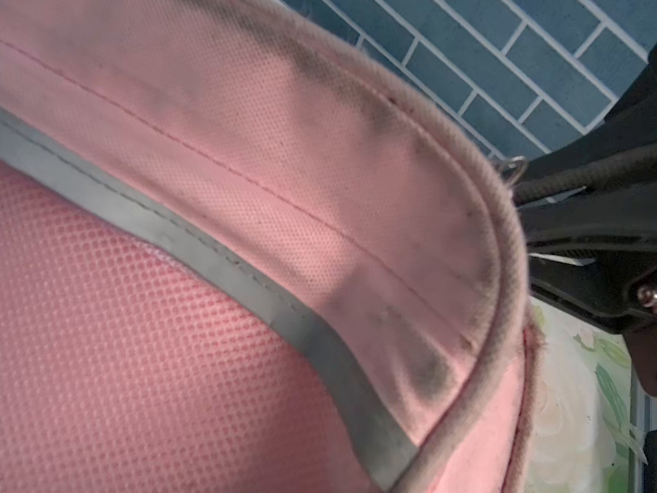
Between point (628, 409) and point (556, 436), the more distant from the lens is point (628, 409).
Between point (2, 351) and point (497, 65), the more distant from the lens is point (497, 65).
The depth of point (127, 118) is 4.2 inches.
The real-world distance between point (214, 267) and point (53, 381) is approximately 1.7 inches.
